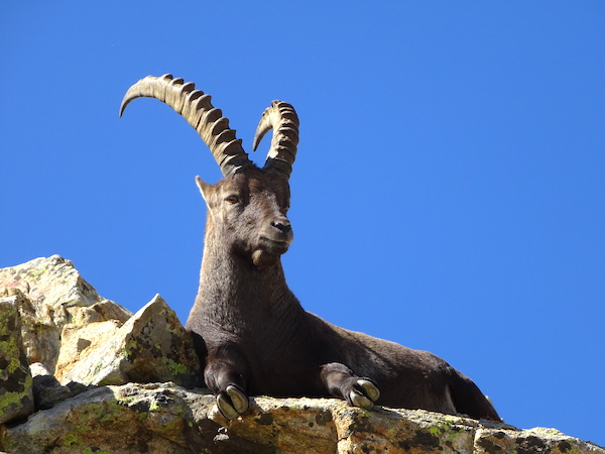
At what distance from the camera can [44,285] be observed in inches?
1156

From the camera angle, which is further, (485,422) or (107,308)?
(107,308)

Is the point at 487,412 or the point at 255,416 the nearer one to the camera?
the point at 255,416

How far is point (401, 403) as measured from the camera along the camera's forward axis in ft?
76.8

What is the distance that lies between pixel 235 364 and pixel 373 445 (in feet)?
13.7

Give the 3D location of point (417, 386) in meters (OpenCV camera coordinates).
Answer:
(1.36, 1.88, 23.98)

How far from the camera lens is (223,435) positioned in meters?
18.8

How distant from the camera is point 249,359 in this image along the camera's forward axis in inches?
864

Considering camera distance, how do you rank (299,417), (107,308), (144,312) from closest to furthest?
(299,417) < (144,312) < (107,308)

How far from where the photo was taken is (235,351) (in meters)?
21.9

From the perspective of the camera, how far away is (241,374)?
2136 centimetres

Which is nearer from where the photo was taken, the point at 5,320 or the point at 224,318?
the point at 5,320

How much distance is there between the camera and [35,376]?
67.3 feet

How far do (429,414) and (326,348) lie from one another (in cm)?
440

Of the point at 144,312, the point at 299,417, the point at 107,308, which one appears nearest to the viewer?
the point at 299,417

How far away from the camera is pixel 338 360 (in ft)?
73.6

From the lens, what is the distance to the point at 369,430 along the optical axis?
1772 centimetres

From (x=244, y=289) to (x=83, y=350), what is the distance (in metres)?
3.26

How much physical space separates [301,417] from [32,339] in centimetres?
832

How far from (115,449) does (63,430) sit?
22.2 inches

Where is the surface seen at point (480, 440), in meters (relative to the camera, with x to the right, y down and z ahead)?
(1.53, 1.83, 17.53)

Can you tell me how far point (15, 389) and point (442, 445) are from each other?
13.2 feet

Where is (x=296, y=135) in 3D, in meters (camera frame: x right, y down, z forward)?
(-0.07, -1.16, 26.00)
